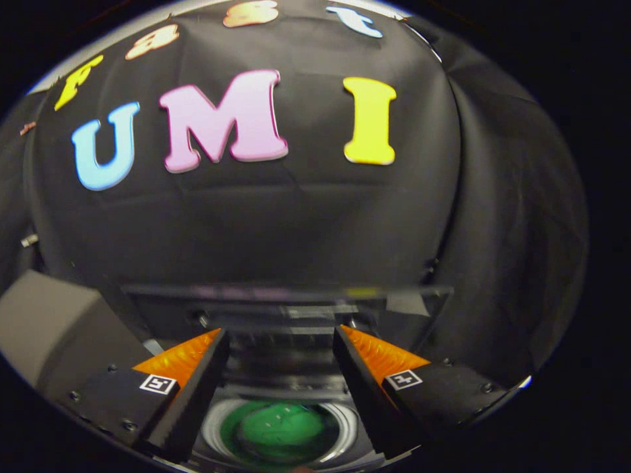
[INFO] camera distance the point at <401, 270> minus the point at <178, 370>: 74.6 cm
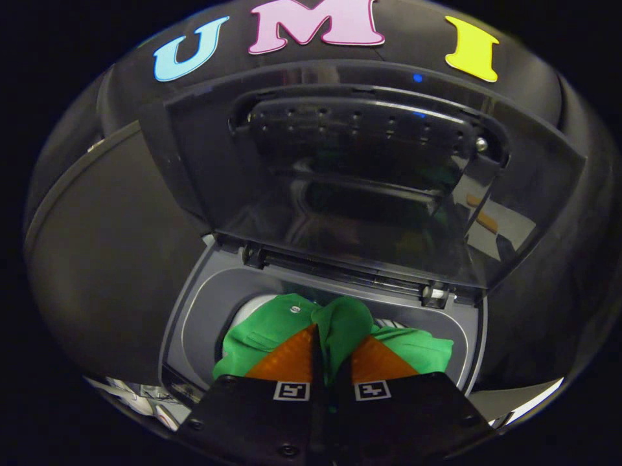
[INFO] camera distance the point at <257, 260> minus the point at <184, 332>: 8.7 cm
